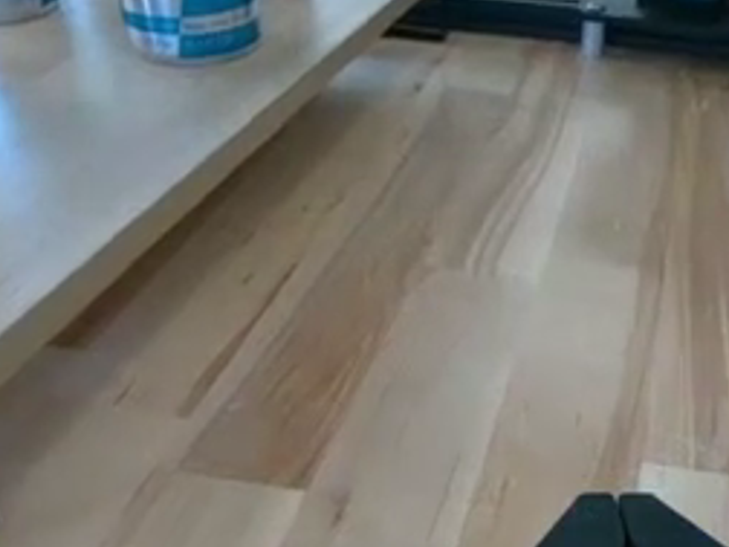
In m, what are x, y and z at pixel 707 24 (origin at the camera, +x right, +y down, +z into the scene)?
(0.189, -0.138, 0.508)

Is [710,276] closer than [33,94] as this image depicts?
Yes

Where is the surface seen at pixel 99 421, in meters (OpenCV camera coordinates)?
(-0.076, 0.044, 0.289)

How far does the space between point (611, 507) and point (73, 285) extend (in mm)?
208

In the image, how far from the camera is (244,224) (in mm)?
386

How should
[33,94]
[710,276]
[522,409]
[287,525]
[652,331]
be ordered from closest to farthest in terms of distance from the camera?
[287,525] < [522,409] < [652,331] < [710,276] < [33,94]

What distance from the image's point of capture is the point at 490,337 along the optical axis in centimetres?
31.1

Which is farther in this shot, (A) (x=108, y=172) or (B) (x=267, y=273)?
(B) (x=267, y=273)

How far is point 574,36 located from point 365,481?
1.222ft

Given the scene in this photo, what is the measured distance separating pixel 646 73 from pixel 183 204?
293 mm

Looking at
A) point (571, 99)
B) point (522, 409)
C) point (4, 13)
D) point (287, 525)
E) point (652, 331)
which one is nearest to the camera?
point (287, 525)

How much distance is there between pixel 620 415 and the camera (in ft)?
0.895

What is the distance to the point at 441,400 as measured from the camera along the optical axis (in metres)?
0.285

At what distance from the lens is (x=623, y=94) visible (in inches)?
19.05

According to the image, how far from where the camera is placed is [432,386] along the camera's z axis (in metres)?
0.292

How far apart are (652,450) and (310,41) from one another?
247 millimetres

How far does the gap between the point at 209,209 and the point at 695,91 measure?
0.855ft

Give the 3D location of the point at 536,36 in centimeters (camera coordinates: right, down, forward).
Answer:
(10.3, -13.9, 55.9)

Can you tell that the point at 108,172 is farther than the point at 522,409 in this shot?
Yes

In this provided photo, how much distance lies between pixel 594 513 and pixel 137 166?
0.258 metres

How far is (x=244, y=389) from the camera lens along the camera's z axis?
29.7 cm

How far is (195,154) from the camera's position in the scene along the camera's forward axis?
0.333 m

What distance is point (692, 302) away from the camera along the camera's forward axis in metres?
0.320
